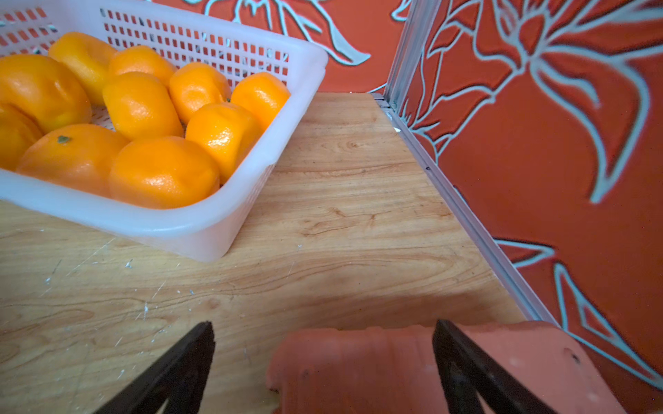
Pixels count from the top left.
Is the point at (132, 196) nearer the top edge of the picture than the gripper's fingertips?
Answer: yes
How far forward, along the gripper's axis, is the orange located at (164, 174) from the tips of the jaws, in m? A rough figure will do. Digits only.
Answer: 0.09
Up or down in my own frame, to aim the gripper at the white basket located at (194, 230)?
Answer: up
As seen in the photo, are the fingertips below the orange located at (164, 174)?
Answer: yes
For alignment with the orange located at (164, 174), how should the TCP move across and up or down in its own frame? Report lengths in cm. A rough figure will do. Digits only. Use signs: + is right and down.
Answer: [-11, -3]
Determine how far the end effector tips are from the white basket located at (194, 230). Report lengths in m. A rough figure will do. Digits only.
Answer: 0.07
